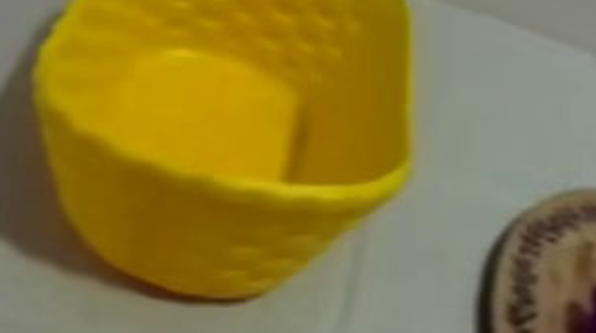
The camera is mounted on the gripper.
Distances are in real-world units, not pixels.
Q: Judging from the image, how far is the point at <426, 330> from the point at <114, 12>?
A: about 280 millimetres
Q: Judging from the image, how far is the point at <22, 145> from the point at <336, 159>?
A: about 196 millimetres
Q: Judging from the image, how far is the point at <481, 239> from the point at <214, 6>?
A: about 251 millimetres
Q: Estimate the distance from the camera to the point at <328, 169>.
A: about 451 millimetres
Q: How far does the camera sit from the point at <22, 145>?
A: about 454 millimetres
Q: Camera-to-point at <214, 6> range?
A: about 523 millimetres
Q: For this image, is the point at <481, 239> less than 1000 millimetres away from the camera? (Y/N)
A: Y
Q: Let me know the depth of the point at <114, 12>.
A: about 465 millimetres
